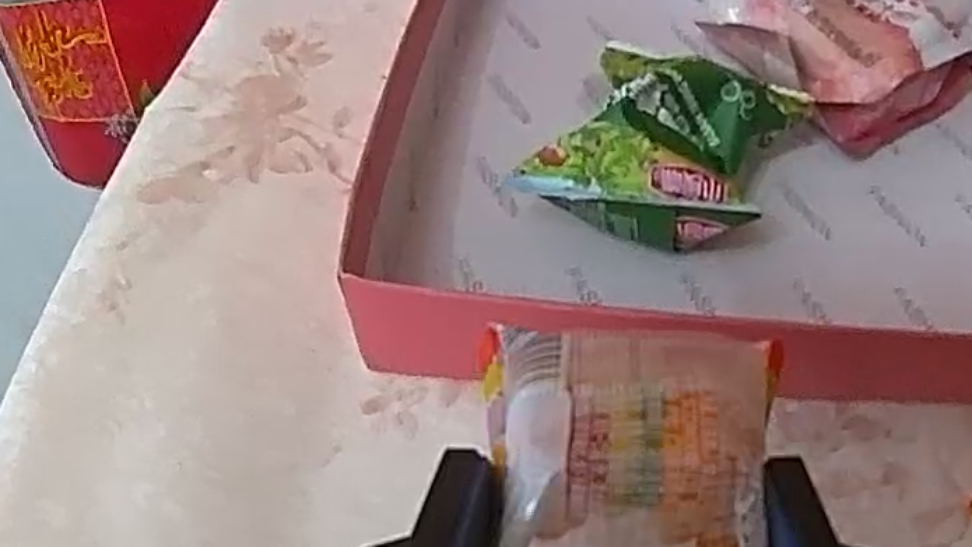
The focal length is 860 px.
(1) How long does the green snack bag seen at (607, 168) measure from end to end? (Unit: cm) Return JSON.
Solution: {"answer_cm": 4.4}
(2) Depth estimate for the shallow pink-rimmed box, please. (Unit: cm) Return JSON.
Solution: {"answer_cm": 20.8}
